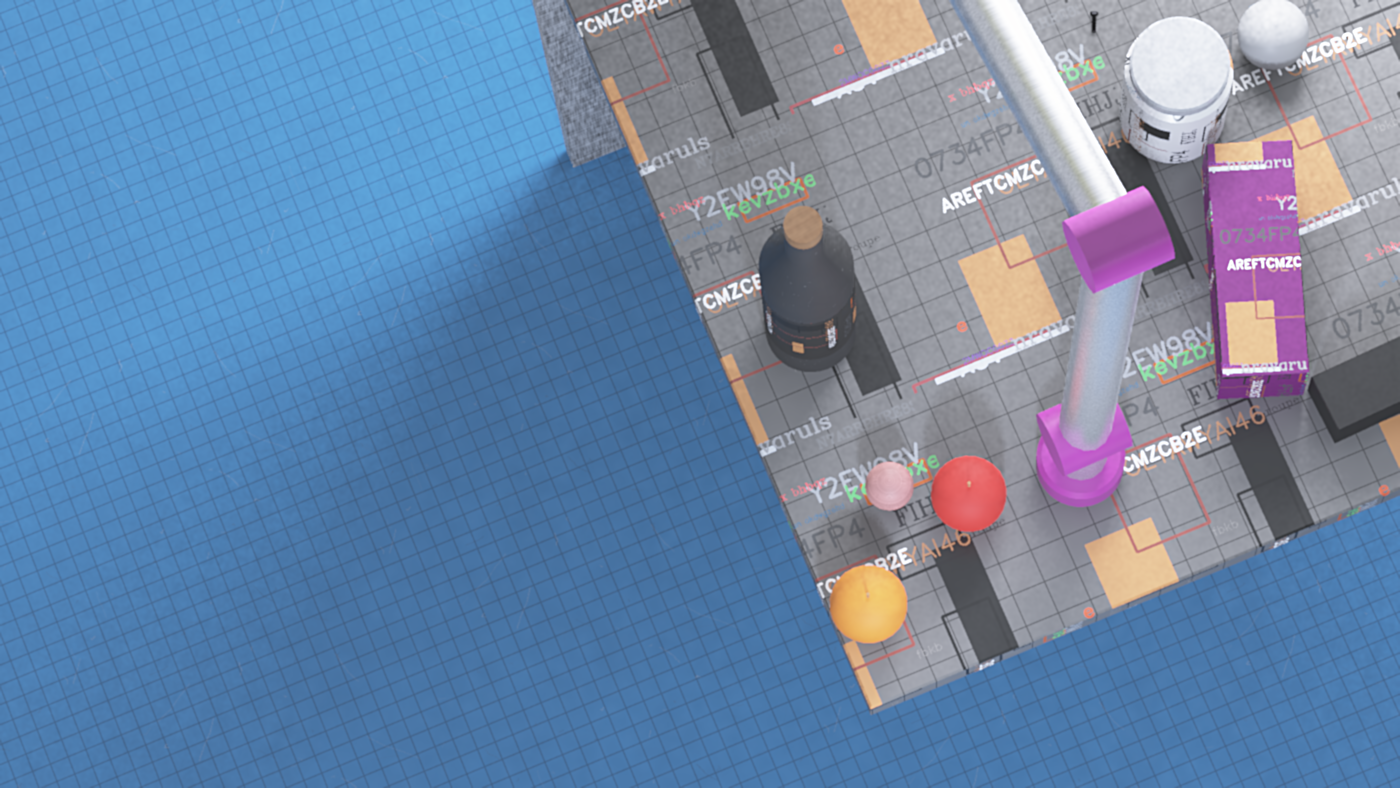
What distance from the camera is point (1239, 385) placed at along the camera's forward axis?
4096mm

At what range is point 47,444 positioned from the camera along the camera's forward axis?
491.8 cm

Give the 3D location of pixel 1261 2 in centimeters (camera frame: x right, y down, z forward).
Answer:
(46.6, -32.5, 417.3)

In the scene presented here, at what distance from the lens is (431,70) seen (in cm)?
499.9

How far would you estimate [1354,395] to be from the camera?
4.088 m

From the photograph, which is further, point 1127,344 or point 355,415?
point 355,415

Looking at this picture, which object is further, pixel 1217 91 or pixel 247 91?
pixel 247 91

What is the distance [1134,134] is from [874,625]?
1.539 ft

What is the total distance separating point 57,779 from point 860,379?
108.2cm

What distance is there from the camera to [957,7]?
11.791ft

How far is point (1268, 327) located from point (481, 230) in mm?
1113

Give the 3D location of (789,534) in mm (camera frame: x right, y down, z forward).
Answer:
(87, 136, 4864)

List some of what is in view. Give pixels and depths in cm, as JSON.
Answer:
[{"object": "bottle", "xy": [808, 292], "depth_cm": 395.9}, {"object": "box", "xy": [1255, 269], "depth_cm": 408.9}]

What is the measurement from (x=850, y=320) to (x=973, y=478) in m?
0.162

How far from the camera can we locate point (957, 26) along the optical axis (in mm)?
4228

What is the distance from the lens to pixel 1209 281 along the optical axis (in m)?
4.157

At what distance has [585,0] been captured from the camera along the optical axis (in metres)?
4.248

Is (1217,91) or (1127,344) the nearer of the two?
(1127,344)
